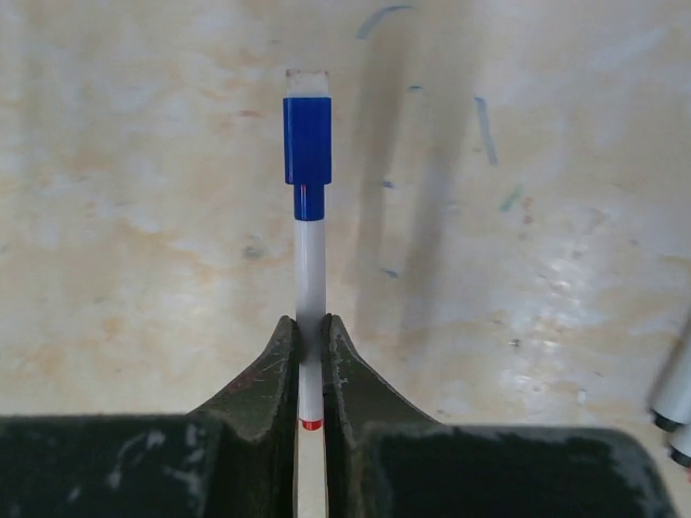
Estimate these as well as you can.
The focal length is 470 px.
In this picture, how far from the camera is the pen at x=308, y=259? I need it in millimetres.
134 millimetres
How much distance separates the camera from pixel x=24, y=381? I need it in millimetres.
243 millimetres
does the camera sit more than 100 millimetres from pixel x=587, y=41
yes
What's the depth of pixel x=629, y=94 in this frame? I need it in millimetres.
153 millimetres
What's the z-distance of pixel x=477, y=220 from the camera? I need it in millimetres.
172 millimetres
